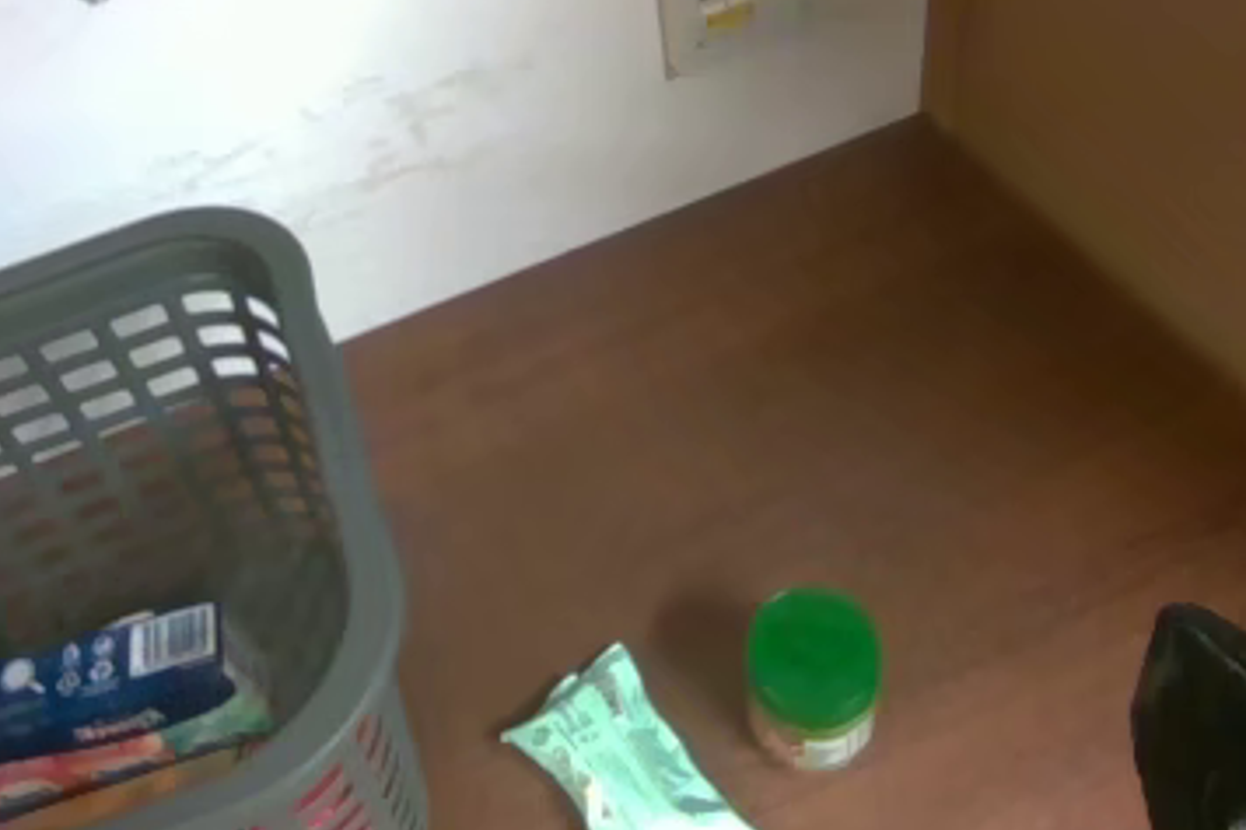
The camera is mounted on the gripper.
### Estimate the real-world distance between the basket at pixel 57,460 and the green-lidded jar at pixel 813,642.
0.409 m

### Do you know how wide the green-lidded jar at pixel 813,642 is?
0.061 m

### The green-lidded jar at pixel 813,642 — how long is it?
0.092 m

